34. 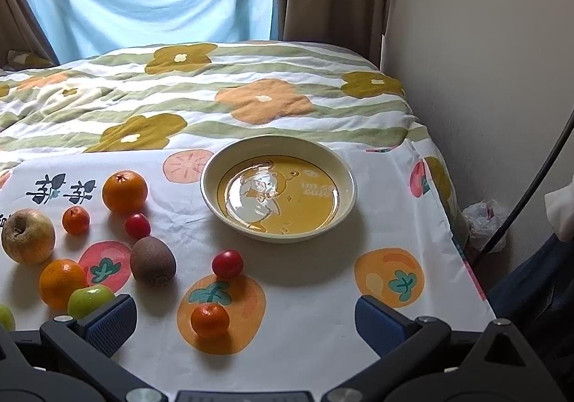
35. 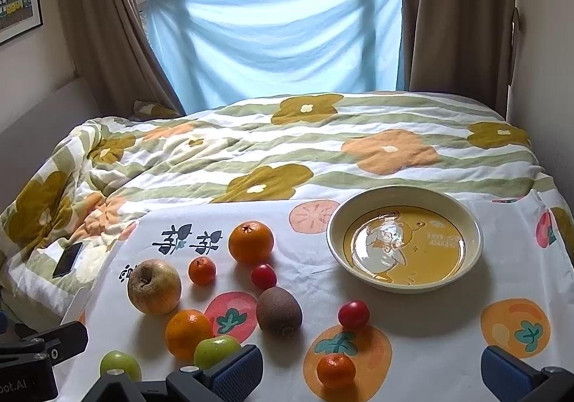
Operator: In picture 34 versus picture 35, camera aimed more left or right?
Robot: Right.
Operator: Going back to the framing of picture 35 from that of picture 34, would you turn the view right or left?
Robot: Left.
